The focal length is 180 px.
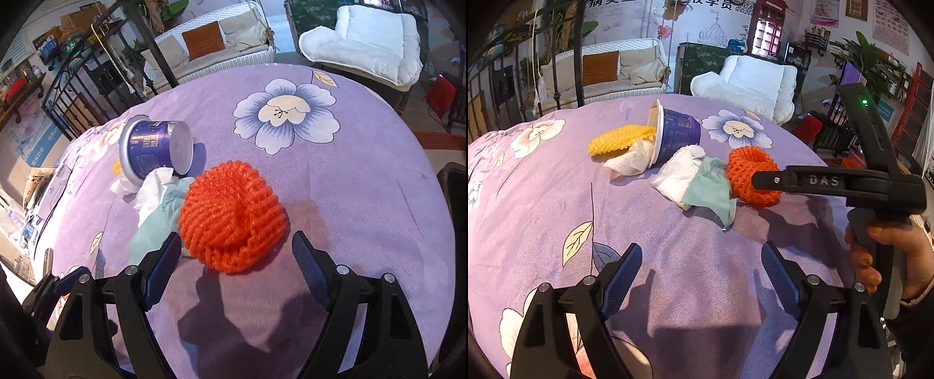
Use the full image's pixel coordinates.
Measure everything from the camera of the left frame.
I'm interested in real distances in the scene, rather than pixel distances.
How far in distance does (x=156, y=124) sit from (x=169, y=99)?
208 millimetres

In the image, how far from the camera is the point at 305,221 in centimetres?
13.1

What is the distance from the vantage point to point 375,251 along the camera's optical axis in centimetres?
9.1

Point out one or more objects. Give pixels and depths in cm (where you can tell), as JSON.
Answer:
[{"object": "purple flowered tablecloth", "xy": [364, 181], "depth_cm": 12.5}, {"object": "phone", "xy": [47, 256]}, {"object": "orange foam fruit net", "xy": [233, 216]}]

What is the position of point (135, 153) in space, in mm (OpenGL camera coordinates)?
(-108, 38, -168)

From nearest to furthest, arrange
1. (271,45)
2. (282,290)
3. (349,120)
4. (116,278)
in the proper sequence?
1. (116,278)
2. (282,290)
3. (349,120)
4. (271,45)

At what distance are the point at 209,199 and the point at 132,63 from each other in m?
2.492

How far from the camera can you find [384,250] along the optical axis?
88 mm

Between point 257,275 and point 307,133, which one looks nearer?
point 257,275

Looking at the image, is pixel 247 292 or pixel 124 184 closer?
pixel 247 292

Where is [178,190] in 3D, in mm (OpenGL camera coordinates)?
(-53, -1, -160)

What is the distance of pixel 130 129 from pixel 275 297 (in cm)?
21.1

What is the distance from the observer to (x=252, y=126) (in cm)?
20.9

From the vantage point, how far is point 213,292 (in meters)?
0.118

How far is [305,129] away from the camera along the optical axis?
178 mm

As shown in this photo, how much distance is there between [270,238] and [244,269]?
0.032m

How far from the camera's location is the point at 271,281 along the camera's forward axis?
0.362 ft

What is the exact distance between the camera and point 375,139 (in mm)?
139
